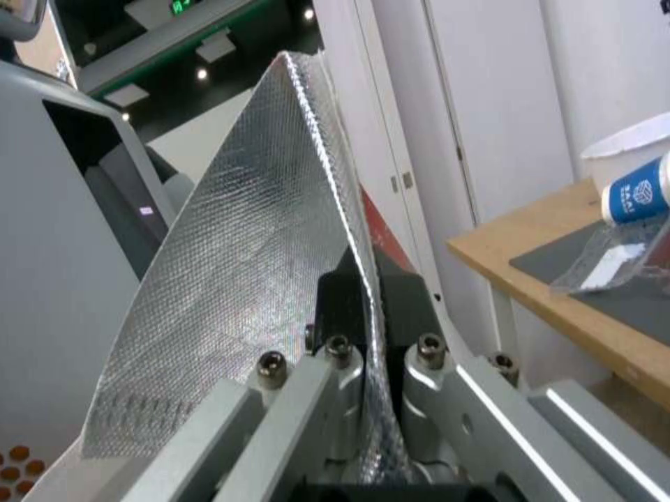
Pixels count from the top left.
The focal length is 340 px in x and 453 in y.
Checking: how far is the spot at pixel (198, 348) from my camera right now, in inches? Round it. 7 inches
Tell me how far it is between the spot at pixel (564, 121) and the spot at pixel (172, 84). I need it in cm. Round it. 404 centimetres
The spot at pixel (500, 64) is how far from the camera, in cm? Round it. 122 centimetres
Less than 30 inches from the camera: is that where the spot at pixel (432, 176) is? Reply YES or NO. NO
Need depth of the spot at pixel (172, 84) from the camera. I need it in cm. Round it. 396 centimetres
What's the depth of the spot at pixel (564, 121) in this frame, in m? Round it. 1.31 metres
